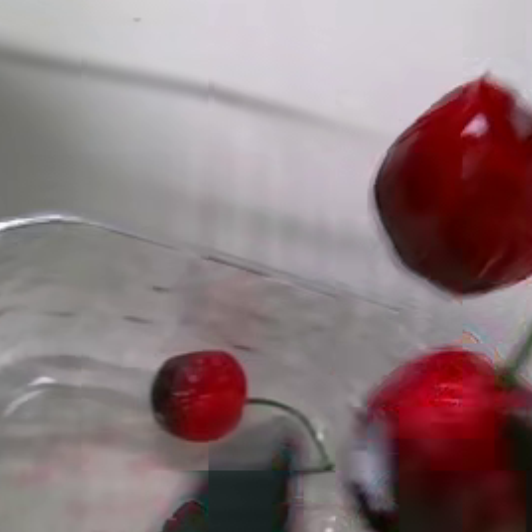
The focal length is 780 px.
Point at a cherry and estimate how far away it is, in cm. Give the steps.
Pixel: (201, 386)
Opposite edges: (151, 397), (245, 397)
Apparent size = 245 − 151 = 94 px
Physical size ≈ 3.0 cm
Distance = focal length × physical size / apparent size = 780 × 3.0 / 94 = 24.9 cm
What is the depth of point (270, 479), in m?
0.077
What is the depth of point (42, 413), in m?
0.260
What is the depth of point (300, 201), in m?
0.328
